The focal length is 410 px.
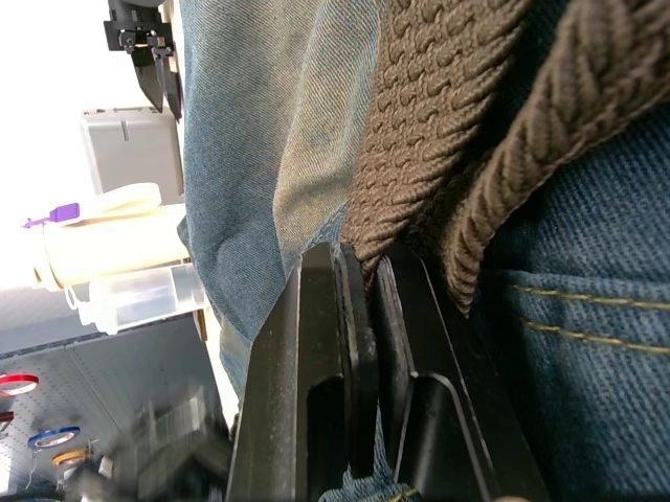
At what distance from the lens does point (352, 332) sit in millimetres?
64

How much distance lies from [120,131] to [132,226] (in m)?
0.219

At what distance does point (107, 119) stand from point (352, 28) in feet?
1.992

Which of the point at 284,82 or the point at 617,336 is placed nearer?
the point at 617,336

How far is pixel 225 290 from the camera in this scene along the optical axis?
0.182 meters

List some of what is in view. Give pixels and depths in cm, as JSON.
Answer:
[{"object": "belt", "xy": [440, 115], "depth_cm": 6.8}]

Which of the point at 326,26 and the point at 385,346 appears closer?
the point at 385,346

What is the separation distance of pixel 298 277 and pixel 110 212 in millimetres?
480

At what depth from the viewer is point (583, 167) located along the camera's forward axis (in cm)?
6.6

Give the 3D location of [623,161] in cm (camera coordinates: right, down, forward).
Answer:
(4.5, -1.3, 6.3)

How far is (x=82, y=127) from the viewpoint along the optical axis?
59.2 centimetres

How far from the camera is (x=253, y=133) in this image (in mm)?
154

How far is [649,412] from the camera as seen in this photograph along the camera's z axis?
6.0 centimetres

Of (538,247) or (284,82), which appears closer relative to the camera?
(538,247)

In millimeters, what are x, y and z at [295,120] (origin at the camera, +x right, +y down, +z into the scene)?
(-12, -40, 131)

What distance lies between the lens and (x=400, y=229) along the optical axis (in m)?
0.077

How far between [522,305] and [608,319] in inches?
0.56

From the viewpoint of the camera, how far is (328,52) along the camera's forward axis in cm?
11.3
